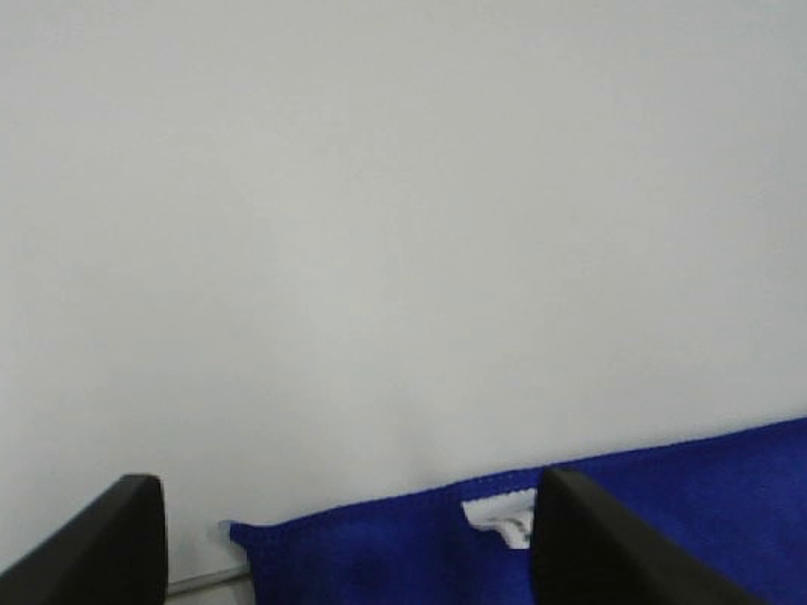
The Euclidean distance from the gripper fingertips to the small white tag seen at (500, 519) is 10 cm.
